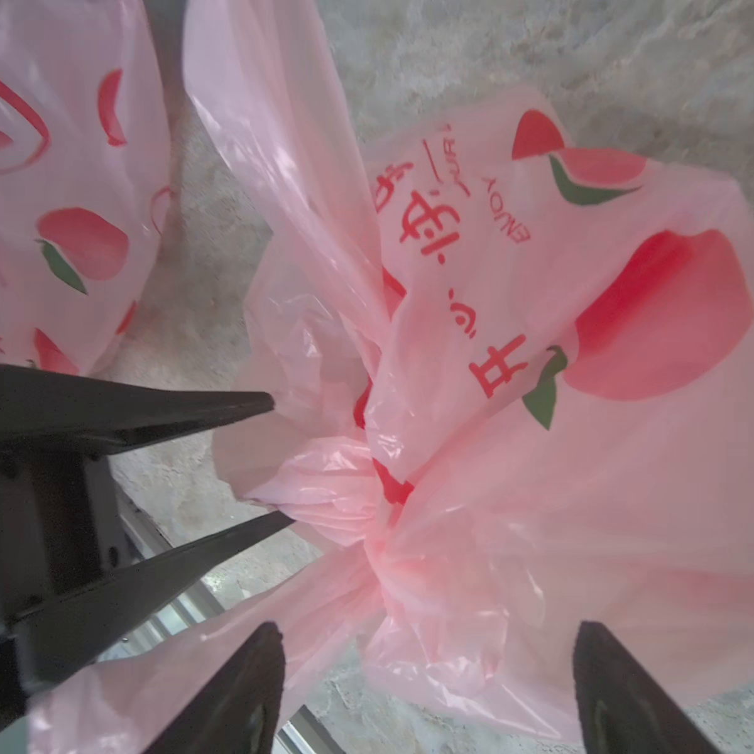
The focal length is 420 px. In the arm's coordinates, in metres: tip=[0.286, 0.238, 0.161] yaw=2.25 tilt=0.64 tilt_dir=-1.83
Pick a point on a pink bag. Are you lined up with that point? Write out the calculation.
Pink bag: pixel (21, 92)
Spot straight below the gripper: (541, 507)
Error right in the image ≈ -0.343 m
Error up in the image ≈ 0.259 m
Image right, in the arm's axes = (cos(yaw), sin(yaw)) = (cos(2.25), sin(2.25)) = (-0.628, 0.778)
Image up, in the arm's axes = (-sin(yaw), cos(yaw)) = (-0.778, -0.628)
Move = error right · image right + error up · image up = -0.343 · (-0.628, 0.778) + 0.259 · (-0.778, -0.628) = (0.014, -0.430) m
Goal = tip + move = (0.286, 0.238) + (0.014, -0.430) = (0.300, -0.192) m
Distance to move = √(0.014² + (-0.430)²) = 0.430 m
Lined up (within 0.02 m)? 0.430 ≥ 0.02, so no
